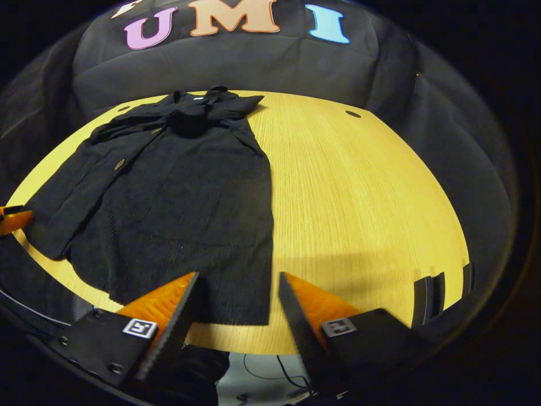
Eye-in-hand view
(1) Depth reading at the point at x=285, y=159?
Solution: 0.293 meters.
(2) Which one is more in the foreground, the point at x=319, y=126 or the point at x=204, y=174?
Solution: The point at x=204, y=174.
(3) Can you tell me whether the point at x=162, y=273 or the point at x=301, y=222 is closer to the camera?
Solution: The point at x=162, y=273.
